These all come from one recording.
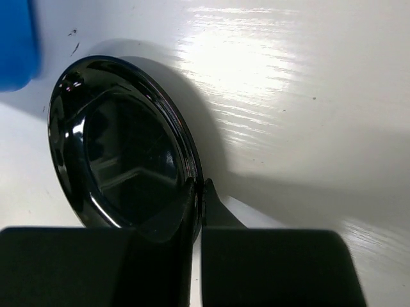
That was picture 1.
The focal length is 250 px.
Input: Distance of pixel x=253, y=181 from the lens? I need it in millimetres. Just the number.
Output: 135
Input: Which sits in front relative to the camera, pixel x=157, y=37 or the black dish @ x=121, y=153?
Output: pixel x=157, y=37
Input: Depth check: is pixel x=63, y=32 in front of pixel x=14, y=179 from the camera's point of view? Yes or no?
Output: yes
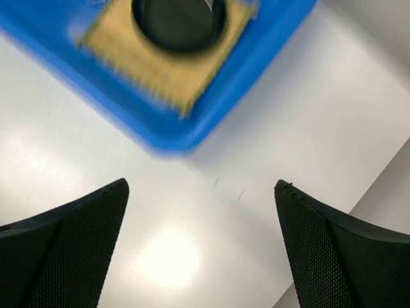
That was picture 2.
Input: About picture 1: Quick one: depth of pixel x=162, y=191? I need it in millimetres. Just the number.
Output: 167
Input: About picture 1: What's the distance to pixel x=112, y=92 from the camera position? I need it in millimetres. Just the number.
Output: 163
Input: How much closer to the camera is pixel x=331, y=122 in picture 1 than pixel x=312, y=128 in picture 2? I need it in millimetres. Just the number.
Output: 340
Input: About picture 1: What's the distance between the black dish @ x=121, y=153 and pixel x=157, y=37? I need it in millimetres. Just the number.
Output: 82
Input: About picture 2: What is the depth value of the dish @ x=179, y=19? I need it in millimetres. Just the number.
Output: 397
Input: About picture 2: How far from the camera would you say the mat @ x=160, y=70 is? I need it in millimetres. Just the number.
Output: 413
